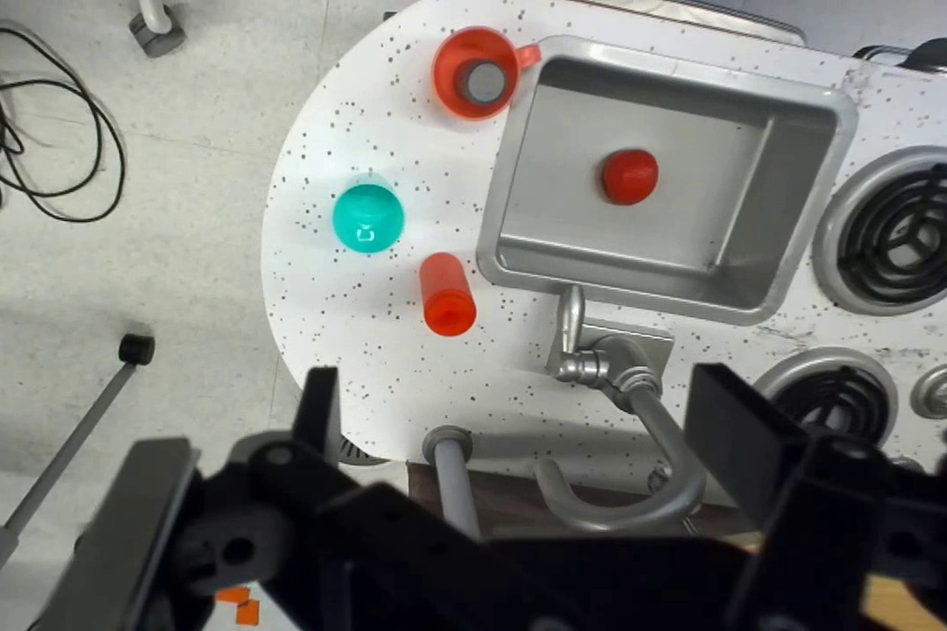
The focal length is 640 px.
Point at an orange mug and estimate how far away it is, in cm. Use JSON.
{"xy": [480, 58], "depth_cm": 40.2}
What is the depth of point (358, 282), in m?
0.513
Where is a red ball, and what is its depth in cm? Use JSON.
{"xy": [629, 176], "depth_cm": 52.0}
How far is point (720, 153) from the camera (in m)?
0.542
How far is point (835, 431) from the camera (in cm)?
55.1
